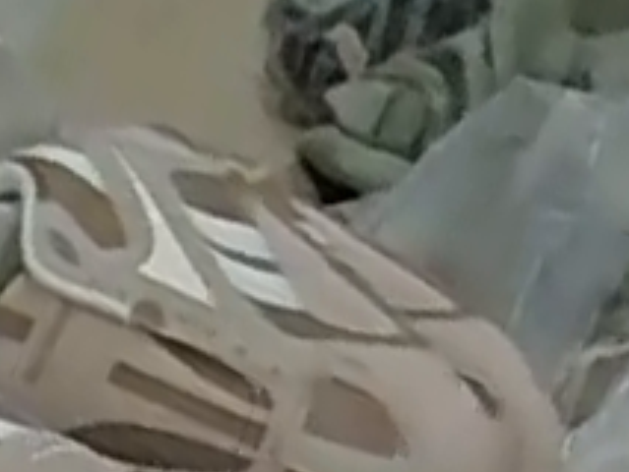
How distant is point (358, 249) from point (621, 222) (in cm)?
28.5

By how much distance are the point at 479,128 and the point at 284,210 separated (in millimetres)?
260

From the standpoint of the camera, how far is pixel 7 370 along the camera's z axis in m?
0.721

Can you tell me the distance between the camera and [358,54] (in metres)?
1.388

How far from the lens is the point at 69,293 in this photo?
709 millimetres

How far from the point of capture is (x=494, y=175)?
1010mm

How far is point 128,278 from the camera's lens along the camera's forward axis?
2.334ft

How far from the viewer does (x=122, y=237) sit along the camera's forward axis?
72.7 centimetres

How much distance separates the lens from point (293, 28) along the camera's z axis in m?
1.385

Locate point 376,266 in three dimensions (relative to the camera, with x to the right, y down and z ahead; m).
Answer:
(0.027, 0.014, 0.778)

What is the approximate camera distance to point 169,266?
71.8 cm

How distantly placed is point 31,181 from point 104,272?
5.9cm

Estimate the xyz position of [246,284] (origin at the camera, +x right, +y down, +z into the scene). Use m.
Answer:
(-0.028, 0.020, 0.733)

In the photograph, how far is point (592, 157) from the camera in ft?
3.316

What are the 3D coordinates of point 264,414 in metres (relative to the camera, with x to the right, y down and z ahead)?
(-0.020, 0.072, 0.716)

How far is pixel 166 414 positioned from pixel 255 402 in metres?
0.036

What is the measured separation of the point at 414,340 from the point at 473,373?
3.2 cm

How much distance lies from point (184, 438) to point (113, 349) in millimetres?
45
